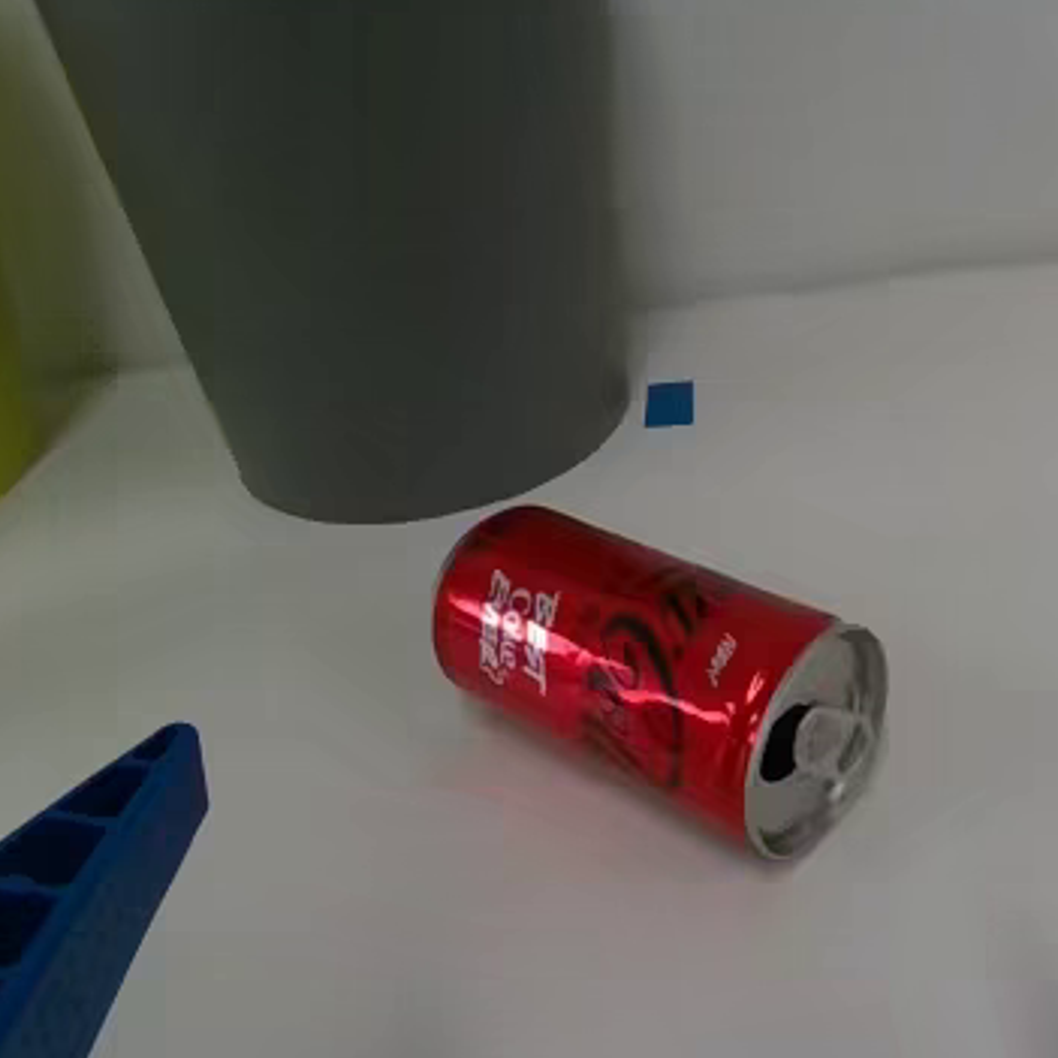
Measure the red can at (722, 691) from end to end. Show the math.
Real size ~ 11.4 cm
Edges: (459, 545), (870, 774)
Apparent size = sqrt((870 - 459)**2 + (774 - 545)**2) = 470 px
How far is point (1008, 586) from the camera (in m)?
0.338
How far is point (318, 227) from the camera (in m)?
0.358
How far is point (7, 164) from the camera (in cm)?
52.5
